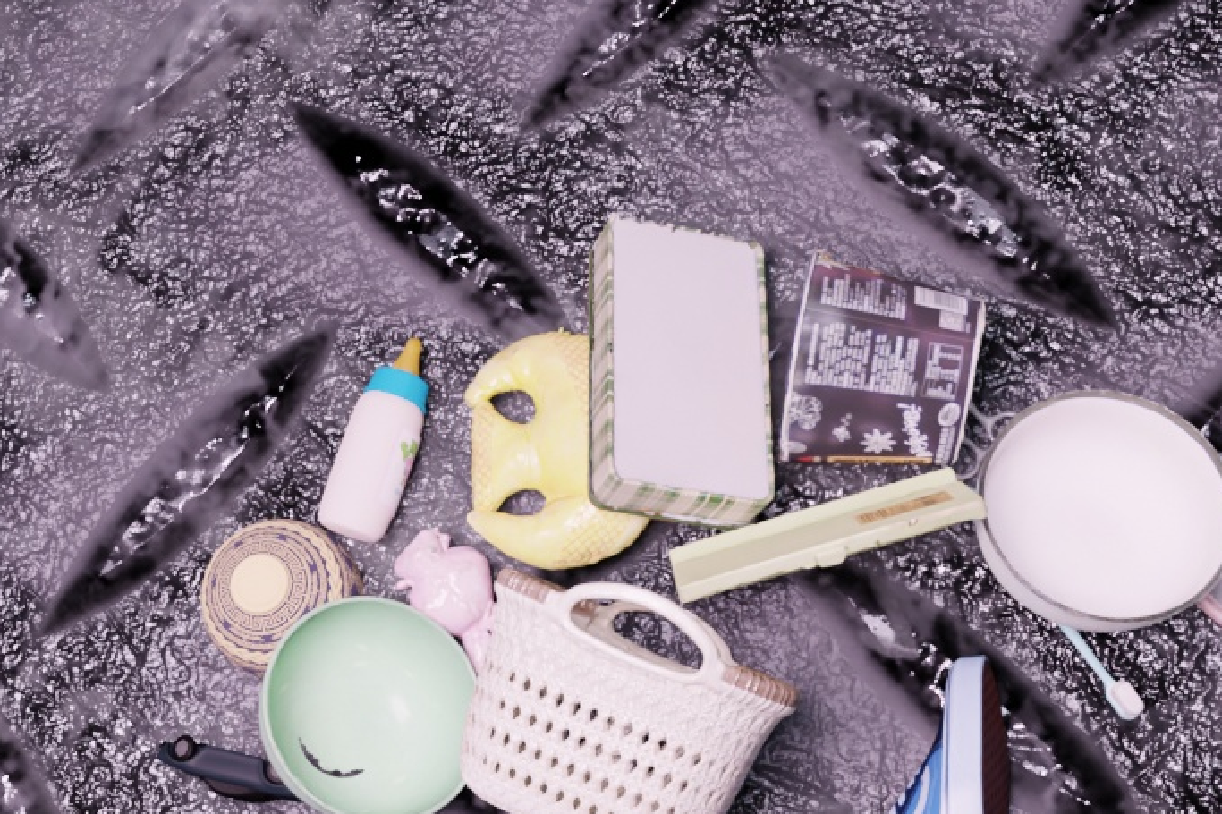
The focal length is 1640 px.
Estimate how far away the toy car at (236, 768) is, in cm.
110.7
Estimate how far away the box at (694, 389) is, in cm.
106.5
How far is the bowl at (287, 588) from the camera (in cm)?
112.0
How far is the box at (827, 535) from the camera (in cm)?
102.2
